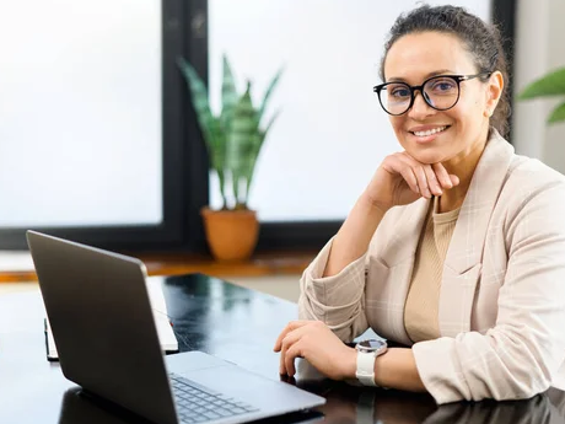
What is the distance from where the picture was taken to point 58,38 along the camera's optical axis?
133 inches

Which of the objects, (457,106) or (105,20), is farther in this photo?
(105,20)

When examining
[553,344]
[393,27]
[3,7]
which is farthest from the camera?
[3,7]

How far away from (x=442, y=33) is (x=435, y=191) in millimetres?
268

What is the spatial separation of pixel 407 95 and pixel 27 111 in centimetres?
201

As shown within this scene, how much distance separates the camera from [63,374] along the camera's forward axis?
59.3 inches

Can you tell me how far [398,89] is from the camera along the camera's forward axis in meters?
1.70

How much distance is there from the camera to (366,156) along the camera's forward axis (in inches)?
147

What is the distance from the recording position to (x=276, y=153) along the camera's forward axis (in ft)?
12.0

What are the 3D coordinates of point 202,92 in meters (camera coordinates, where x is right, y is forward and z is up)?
(-0.27, 3.36, 0.40)

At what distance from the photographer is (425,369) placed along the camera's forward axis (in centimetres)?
141

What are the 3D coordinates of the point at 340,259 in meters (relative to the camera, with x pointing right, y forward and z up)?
(0.10, 1.78, -0.08)

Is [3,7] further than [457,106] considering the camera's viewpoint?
Yes

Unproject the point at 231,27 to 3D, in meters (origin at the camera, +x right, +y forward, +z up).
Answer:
(-0.18, 3.58, 0.65)

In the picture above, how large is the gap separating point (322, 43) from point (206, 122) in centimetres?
57

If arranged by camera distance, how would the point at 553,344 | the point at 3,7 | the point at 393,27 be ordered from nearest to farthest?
1. the point at 553,344
2. the point at 393,27
3. the point at 3,7

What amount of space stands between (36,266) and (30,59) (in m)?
2.09

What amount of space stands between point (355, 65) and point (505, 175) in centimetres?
206

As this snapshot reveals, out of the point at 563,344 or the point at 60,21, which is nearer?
the point at 563,344

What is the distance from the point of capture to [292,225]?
3.69 metres

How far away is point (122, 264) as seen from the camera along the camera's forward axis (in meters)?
1.17

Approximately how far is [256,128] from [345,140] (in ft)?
1.64

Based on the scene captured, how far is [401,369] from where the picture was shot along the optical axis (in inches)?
56.4
